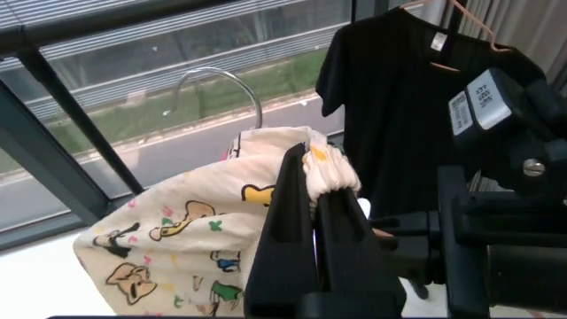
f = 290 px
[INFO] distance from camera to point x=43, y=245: 1.7m
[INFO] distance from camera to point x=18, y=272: 1.6m
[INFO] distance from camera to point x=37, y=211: 1.7m
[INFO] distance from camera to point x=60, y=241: 1.7m
